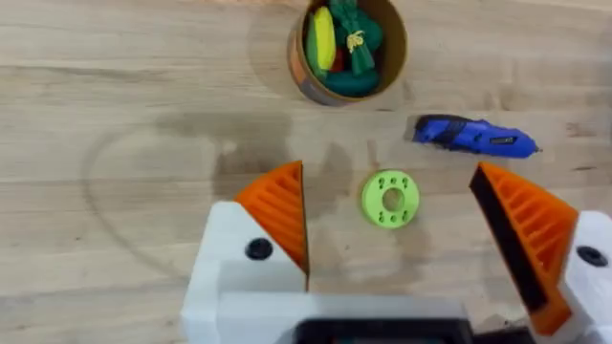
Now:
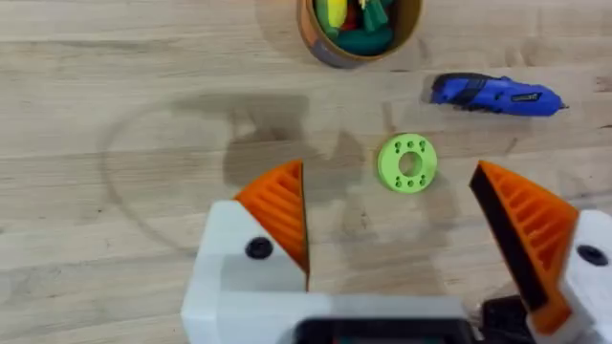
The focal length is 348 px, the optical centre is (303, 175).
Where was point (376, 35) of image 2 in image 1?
[362, 78]
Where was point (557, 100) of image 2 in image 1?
[531, 144]
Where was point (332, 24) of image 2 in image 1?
[321, 66]
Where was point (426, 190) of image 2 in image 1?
[407, 226]
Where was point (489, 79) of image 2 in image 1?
[468, 122]
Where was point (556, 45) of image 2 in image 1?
[530, 91]
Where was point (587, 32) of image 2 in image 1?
[559, 81]
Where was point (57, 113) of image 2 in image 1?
[41, 138]
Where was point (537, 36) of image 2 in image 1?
[514, 83]
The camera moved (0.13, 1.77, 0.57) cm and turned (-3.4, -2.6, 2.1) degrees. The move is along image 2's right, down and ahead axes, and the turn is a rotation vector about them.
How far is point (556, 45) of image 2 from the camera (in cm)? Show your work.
Same point in image 1: (530, 91)
Lens distortion: small
Corrected for the turn = (530, 91) rotated by (3.4, 2.6, -2.1) degrees = (554, 57)
Shift in y = 57 − 45 = 12 px
Pixels from centre = 57 − 175 = -118 px
Depth = (focal length × move down − pixels from centre × move ahead) / shift = (348 × 1.77 − (-118) × 0.57) / 12 = (615.96 − (-67.26)) / 12 = 683.22 / 12 = 56.9 cm
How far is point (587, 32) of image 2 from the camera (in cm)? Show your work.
Same point in image 1: (559, 81)
Lens distortion: small
Corrected for the turn = (559, 81) rotated by (3.4, 2.6, -2.1) degrees = (585, 44)
Shift in y = 44 − 32 = 12 px
Pixels from centre = 44 − 175 = -131 px
Depth = (focal length × move down − pixels from centre × move ahead) / shift = (348 × 1.77 − (-131) × 0.57) / 12 = (615.96 − (-74.67)) / 12 = 690.63 / 12 = 57.6 cm
